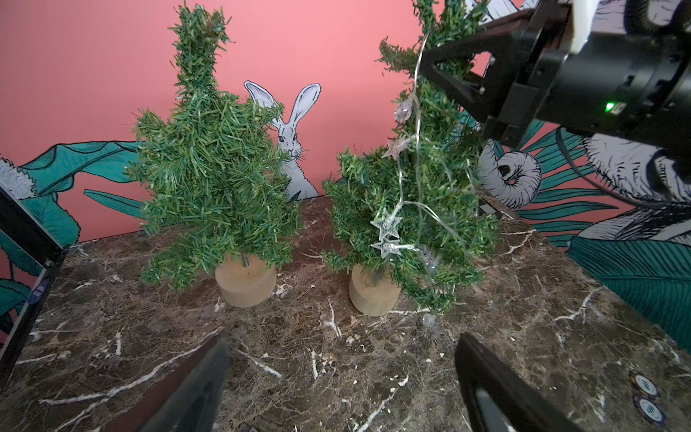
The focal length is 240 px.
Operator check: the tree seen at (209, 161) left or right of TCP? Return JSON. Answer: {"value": "left"}
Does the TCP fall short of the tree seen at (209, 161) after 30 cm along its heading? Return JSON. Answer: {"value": false}
